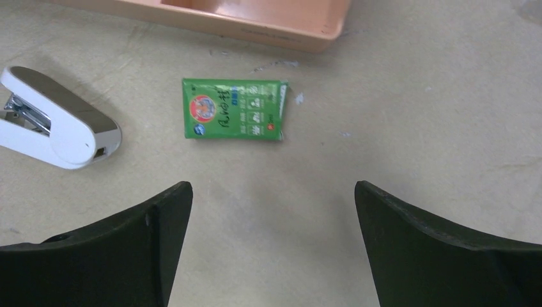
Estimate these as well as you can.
fingertips → the small green box at pixel x=234, y=108: 4.9 centimeters
fingertips → the white stapler at pixel x=55, y=128: 12.3 centimeters
